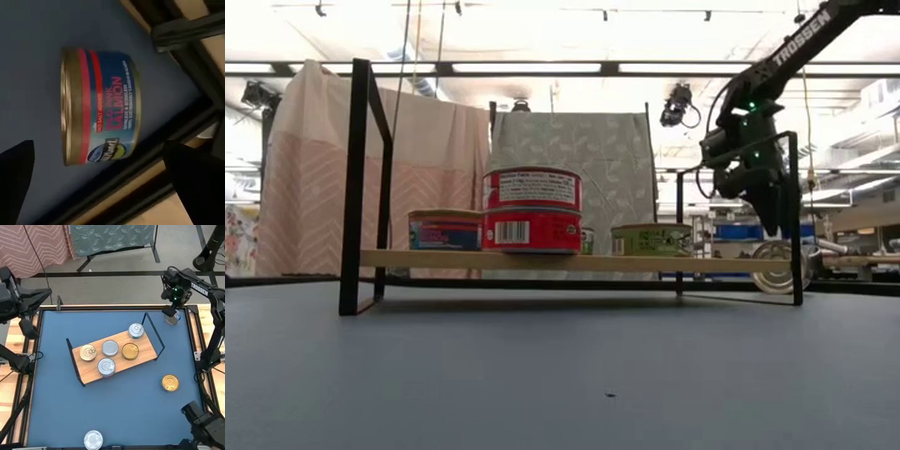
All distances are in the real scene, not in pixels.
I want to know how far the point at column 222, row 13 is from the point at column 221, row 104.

3.2 in.

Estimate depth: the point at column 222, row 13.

6.3 in.

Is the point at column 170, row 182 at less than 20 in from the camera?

Yes.

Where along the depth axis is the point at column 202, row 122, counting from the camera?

8.4 in.

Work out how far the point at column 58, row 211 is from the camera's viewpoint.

10.0 in.

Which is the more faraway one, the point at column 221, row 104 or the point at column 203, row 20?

The point at column 221, row 104.

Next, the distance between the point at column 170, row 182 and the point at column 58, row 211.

5.6 in.

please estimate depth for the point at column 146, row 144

9.0 in.

